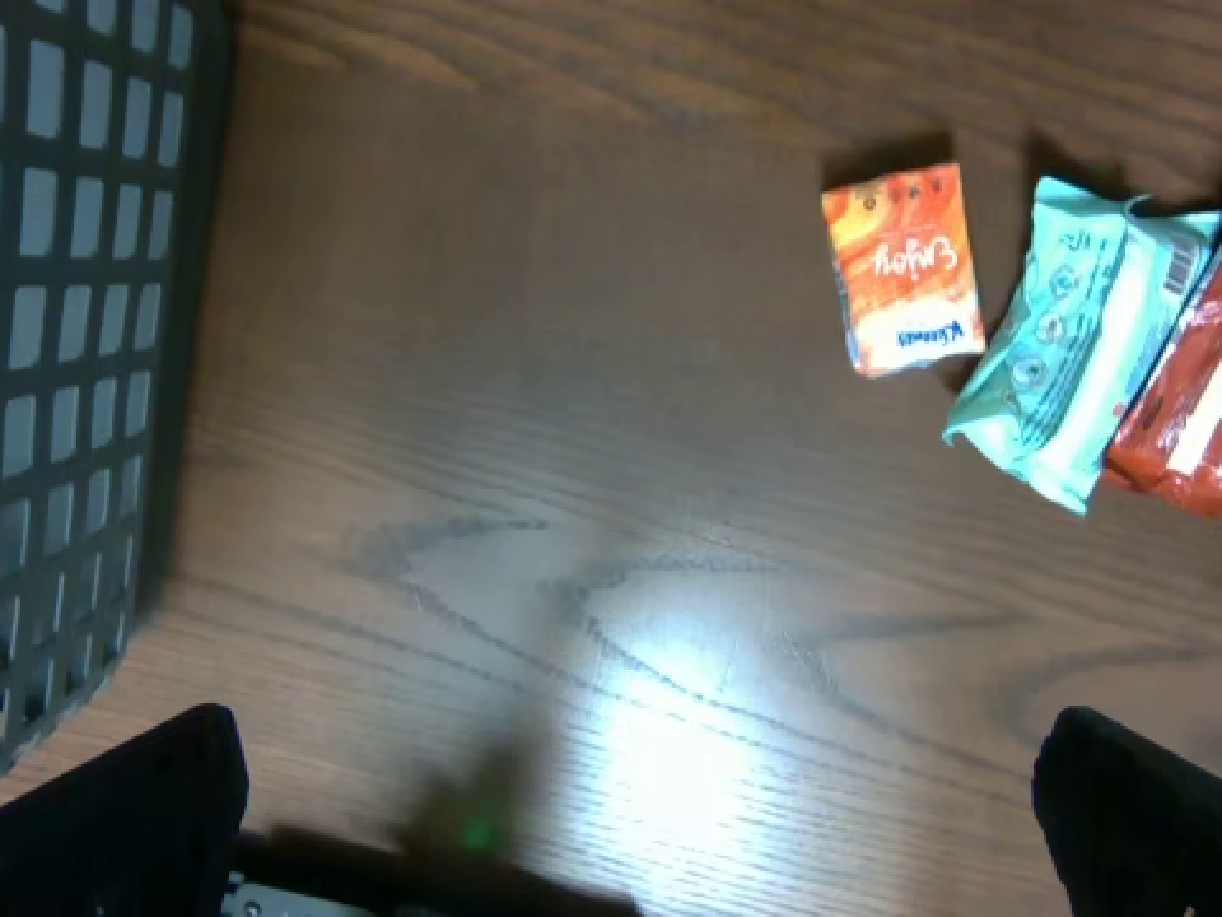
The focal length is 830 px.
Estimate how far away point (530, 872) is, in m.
0.42
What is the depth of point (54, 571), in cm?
30.5
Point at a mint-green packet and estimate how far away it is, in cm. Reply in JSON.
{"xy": [1116, 263], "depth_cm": 30.3}
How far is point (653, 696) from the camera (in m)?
0.40
